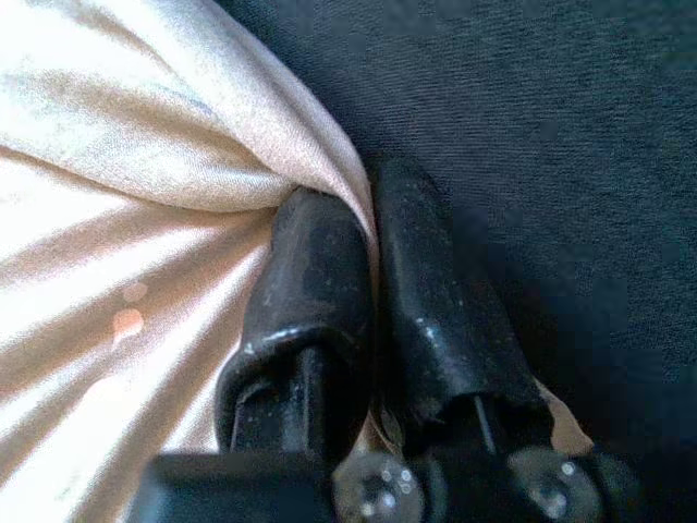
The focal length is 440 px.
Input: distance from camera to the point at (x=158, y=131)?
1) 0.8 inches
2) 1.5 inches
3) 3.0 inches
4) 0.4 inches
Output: 3
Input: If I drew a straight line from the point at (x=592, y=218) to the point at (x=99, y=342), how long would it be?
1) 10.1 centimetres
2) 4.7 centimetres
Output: 1
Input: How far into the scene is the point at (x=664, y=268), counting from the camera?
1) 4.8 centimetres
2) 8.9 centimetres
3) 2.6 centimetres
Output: 2
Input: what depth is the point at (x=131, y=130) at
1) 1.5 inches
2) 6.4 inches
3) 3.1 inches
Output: 3
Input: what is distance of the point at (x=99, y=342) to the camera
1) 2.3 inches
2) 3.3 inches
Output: 2
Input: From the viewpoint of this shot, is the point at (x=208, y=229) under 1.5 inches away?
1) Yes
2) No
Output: 2
